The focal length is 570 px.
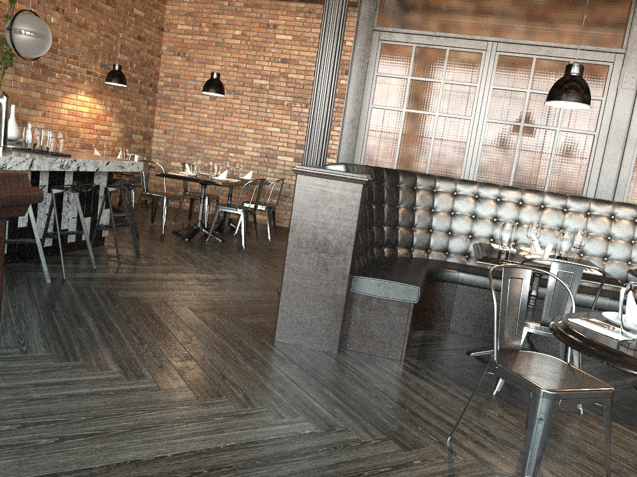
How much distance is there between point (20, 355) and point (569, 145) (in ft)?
15.0

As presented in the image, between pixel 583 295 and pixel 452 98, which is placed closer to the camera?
pixel 583 295

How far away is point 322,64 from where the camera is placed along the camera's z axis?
4639 mm

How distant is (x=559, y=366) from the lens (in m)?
2.53

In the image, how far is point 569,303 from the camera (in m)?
3.15

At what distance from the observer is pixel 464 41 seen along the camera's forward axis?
515 cm

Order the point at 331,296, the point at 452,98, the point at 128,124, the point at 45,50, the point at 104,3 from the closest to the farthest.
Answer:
the point at 331,296 < the point at 45,50 < the point at 452,98 < the point at 104,3 < the point at 128,124

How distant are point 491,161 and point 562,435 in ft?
9.61

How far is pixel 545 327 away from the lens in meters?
3.22

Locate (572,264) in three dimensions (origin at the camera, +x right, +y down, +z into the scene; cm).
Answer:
(139, 14, 309)

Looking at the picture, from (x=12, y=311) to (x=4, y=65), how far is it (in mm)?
4071

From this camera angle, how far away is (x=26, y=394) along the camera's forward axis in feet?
8.30

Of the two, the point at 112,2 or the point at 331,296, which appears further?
the point at 112,2

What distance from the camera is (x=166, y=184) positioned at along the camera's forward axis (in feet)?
31.8

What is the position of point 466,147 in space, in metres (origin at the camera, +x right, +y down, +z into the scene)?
(1.38, -0.84, 5.26)

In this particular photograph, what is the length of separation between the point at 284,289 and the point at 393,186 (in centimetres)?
152

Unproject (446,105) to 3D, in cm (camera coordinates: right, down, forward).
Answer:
(119, -124, 528)

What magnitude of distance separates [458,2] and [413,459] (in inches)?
166

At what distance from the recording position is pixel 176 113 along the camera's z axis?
954 centimetres

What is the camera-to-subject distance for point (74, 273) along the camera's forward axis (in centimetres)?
464

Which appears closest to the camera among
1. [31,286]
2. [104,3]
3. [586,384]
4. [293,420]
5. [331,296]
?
[586,384]

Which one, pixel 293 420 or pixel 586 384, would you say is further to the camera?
pixel 293 420

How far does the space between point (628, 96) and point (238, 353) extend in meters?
3.99
